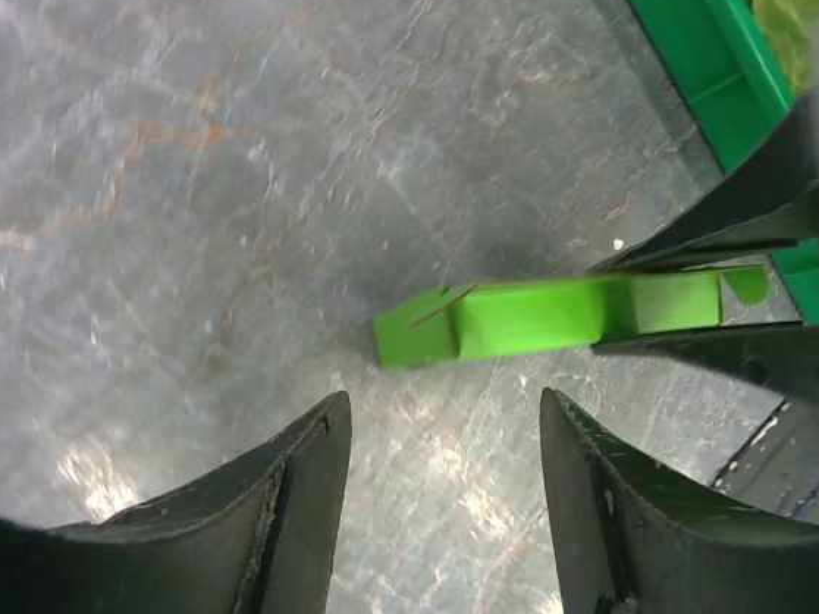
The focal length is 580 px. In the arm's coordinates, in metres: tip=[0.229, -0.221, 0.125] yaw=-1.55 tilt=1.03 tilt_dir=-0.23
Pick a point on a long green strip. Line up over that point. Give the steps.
Long green strip: pixel (464, 323)
Going straight down, the gripper lands at: (344, 405)
Offset right in the picture: about 0.021 m
Offset up in the picture: about 0.028 m
Picture right, in the arm's axes = (cos(yaw), sin(yaw)) = (cos(-1.55), sin(-1.55)) = (0.021, -1.000)
Picture up, in the arm's axes = (-sin(yaw), cos(yaw)) = (1.000, 0.021)
Move = offset right * picture right + offset up * picture up = 0.021 * (0.021, -1.000) + 0.028 * (1.000, 0.021) = (0.028, -0.020) m
New position = tip + move = (0.229, -0.221) + (0.028, -0.020) = (0.257, -0.241) m
Distance to move = sqrt(0.028^2 + (-0.020)^2) = 0.034 m
Lined up to begin with (within 0.02 m)? 0.034 >= 0.02, so no
